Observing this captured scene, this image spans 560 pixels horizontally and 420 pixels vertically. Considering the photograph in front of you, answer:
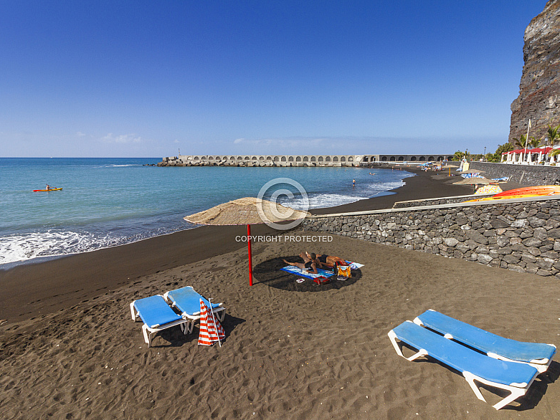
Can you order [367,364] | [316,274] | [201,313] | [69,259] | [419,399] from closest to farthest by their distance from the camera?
1. [419,399]
2. [367,364]
3. [201,313]
4. [316,274]
5. [69,259]

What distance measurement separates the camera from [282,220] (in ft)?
26.0

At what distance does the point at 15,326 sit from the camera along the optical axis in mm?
6235

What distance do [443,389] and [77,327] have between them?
689 cm

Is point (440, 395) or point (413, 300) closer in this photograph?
point (440, 395)

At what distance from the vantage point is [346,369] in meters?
3.96

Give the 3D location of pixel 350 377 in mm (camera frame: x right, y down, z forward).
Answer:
(1037, 2434, 3803)

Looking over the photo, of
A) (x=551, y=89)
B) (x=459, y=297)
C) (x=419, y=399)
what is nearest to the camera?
(x=419, y=399)

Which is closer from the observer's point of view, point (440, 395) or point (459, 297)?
point (440, 395)

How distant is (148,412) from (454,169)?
84.4 m

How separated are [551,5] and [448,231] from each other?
93.5m

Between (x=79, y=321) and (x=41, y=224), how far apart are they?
54.0 ft

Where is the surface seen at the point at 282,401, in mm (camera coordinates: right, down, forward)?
(34, 2554, 3513)

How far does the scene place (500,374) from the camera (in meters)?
3.17

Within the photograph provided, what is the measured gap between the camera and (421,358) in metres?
4.12

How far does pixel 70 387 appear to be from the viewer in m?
3.96

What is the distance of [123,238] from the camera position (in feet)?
47.7

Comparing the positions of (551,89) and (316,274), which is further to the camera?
(551,89)

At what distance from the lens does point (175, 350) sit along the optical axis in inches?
183

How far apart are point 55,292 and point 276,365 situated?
7.85 m

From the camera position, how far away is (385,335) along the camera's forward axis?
4710mm

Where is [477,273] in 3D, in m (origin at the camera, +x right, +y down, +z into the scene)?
(5.30, 1.70, 6.93)

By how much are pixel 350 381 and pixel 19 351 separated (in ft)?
19.9
